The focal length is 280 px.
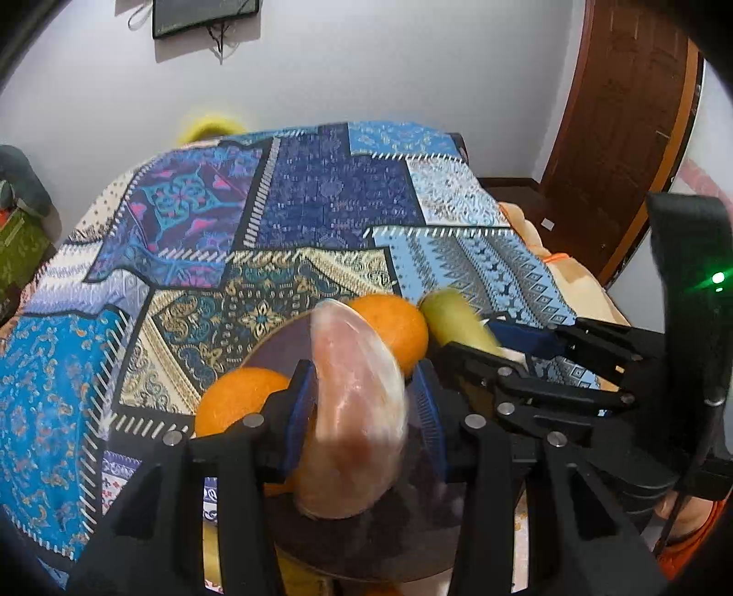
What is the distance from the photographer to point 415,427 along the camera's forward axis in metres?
0.16

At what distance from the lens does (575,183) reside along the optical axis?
1.43m

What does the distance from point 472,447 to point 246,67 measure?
1218mm

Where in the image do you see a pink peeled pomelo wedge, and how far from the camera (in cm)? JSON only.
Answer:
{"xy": [356, 412], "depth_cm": 10.2}

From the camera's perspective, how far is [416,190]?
1.180 feet

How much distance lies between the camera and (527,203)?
163.6 centimetres

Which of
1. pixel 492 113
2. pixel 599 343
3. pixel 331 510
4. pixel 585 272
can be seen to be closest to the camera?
pixel 331 510

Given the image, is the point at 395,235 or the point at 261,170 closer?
the point at 395,235

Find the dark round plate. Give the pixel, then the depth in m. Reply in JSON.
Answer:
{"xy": [278, 349], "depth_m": 0.179}

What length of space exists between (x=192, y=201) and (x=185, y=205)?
0.039 ft

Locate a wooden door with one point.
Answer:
[627,114]

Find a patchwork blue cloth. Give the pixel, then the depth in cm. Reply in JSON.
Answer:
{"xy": [321, 191], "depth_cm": 34.6}

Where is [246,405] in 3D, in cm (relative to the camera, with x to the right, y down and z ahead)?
(-5.2, 4.8, 10.8)

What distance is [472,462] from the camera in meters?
0.06

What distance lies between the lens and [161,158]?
31.8cm

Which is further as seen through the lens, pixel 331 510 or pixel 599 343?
pixel 599 343

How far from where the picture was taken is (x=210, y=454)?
6.4 centimetres

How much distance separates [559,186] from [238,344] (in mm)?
2171

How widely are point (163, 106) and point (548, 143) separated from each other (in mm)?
2276

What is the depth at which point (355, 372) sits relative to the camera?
0.11 m

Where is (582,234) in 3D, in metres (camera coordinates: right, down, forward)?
(1.481, -0.423, 1.499)
